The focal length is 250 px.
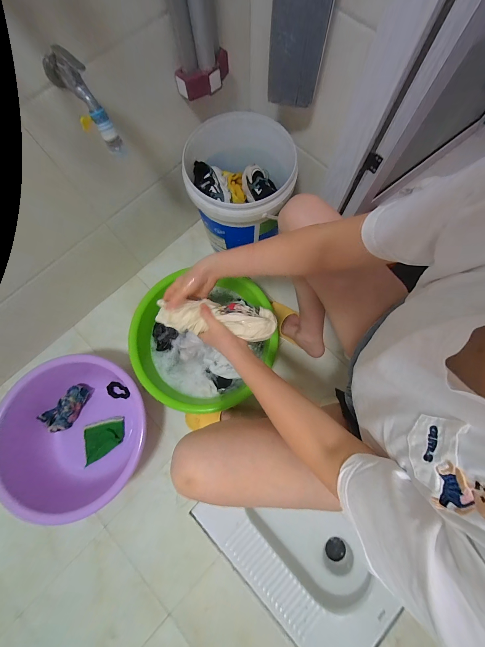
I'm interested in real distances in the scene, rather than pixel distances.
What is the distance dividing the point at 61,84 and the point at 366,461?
75.9 cm

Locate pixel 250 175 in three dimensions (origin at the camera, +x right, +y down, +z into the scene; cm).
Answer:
(2.4, -42.7, 72.6)

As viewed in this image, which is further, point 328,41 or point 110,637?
point 110,637

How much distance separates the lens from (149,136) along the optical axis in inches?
24.97

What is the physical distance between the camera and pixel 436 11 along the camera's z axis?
1.494ft

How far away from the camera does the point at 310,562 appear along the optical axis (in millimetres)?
819

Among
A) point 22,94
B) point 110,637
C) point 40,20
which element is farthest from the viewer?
point 110,637

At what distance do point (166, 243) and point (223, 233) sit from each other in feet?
0.97

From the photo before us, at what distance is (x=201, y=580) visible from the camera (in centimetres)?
70.7

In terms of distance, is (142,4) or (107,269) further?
(107,269)

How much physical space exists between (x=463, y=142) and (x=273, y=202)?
1.01m

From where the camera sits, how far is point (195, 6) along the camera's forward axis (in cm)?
49.3

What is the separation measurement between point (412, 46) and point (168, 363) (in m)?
0.95

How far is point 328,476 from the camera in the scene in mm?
318

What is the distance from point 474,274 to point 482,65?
1.47 meters

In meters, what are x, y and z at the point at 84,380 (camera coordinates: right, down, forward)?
(-0.540, 0.193, 0.856)

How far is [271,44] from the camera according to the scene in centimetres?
51.4

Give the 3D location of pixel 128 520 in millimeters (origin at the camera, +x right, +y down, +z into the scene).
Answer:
(-345, 597, 761)

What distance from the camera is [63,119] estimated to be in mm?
500

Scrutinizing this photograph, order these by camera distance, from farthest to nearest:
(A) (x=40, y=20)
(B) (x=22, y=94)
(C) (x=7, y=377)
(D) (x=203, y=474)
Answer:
(C) (x=7, y=377) > (B) (x=22, y=94) > (A) (x=40, y=20) > (D) (x=203, y=474)

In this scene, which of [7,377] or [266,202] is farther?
[7,377]

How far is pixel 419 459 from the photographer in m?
0.21

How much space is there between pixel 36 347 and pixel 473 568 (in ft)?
3.62
